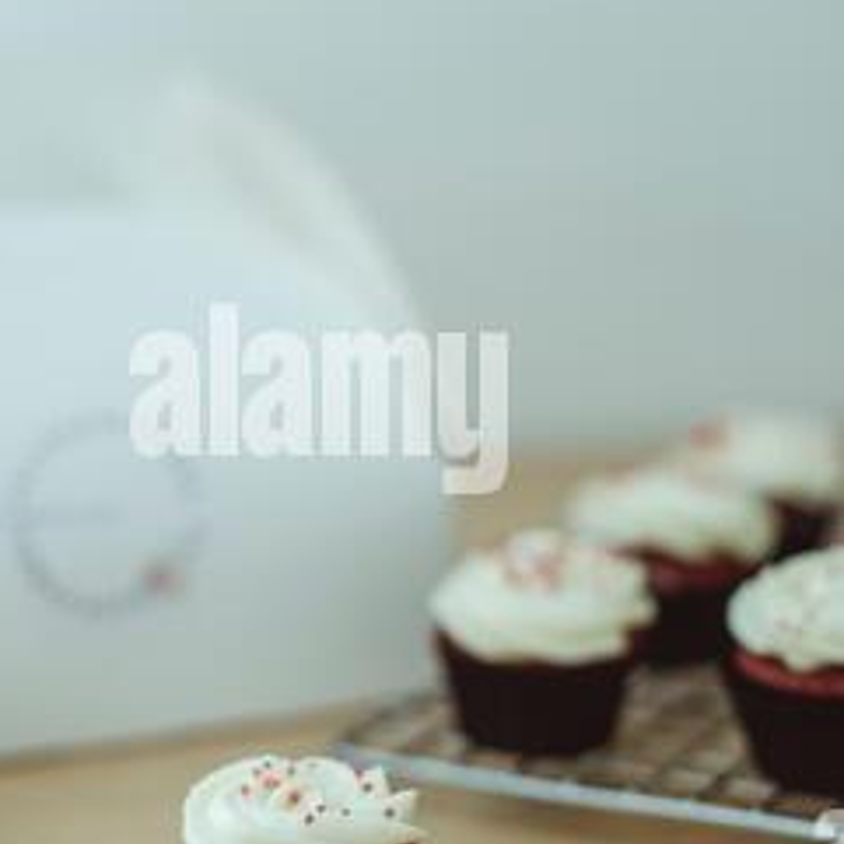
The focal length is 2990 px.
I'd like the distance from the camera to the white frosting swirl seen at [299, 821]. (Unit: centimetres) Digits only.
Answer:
78.8
